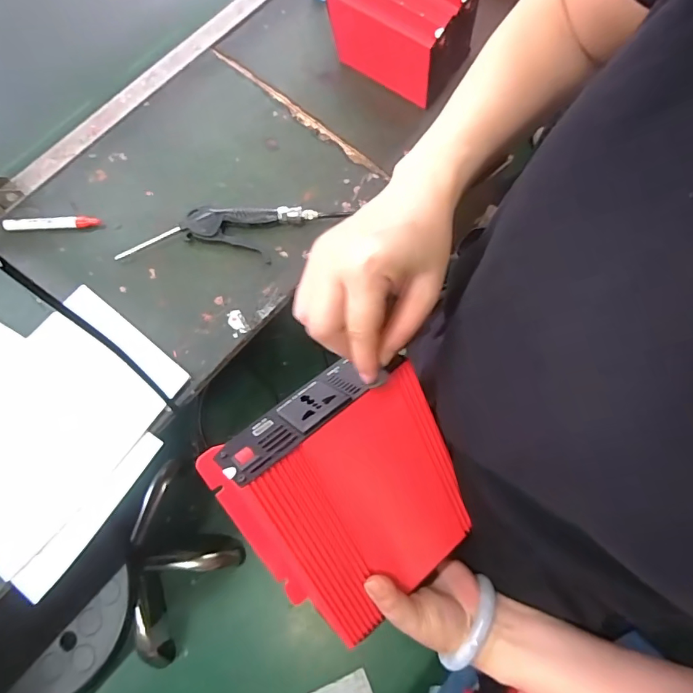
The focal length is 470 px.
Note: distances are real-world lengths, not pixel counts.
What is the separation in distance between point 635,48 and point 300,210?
1.613 ft

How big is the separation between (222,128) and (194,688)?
4.115 ft

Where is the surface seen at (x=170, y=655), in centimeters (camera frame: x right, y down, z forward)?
(-41.0, 71.3, 112.0)

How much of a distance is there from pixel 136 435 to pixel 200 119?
468 mm

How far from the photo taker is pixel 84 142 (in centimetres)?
67.5

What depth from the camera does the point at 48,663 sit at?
731 mm

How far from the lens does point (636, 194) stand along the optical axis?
0.613 feet

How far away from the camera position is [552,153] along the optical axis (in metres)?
0.215

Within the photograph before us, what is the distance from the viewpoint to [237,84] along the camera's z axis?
0.710 metres

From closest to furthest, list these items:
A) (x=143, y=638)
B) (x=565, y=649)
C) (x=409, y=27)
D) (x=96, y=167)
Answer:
(x=565, y=649)
(x=409, y=27)
(x=96, y=167)
(x=143, y=638)

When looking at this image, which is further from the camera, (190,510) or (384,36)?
(190,510)

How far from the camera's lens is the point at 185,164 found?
0.671 m

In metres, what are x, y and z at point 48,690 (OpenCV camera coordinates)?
(-0.448, 0.513, 0.720)

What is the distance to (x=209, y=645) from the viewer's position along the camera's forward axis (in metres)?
1.201

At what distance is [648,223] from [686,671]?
0.306 m

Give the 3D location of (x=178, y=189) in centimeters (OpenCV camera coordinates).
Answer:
(-24.3, -22.8, 66.3)

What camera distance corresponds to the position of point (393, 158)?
0.679 m

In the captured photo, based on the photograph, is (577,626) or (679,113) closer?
(679,113)

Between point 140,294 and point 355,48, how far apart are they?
1.538ft

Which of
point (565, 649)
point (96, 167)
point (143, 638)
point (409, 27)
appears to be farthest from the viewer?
point (143, 638)

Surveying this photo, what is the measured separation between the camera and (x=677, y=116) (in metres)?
0.178

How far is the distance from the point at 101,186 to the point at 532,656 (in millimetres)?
730

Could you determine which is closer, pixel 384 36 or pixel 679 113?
pixel 679 113
